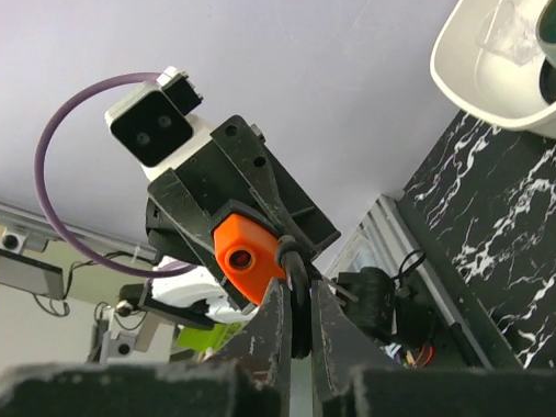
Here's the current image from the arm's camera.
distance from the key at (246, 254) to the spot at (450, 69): 0.577 m
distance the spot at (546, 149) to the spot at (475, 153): 0.123 m
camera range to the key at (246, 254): 0.171 m
